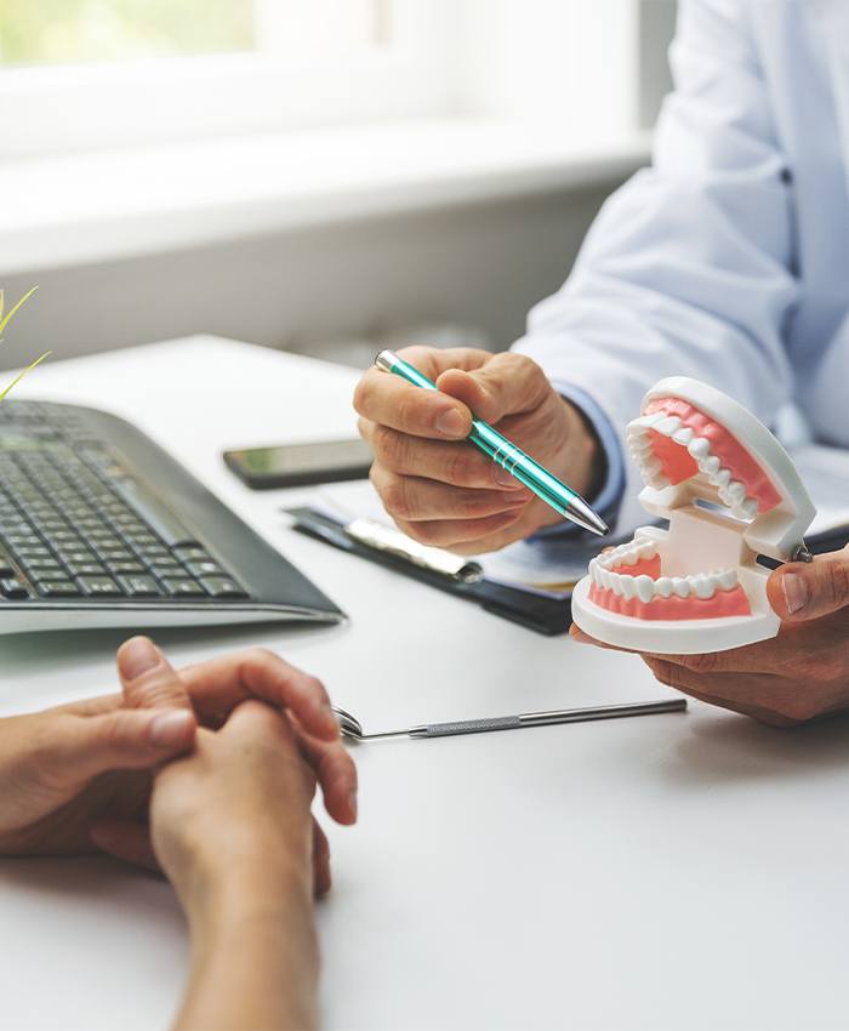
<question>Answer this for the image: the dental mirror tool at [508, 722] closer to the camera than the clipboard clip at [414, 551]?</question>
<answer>yes</answer>
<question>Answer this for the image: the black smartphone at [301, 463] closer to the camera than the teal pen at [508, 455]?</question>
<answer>no</answer>
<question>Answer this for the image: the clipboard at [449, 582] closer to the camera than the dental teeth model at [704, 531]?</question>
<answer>no</answer>
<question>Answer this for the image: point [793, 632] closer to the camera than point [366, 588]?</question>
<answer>yes</answer>
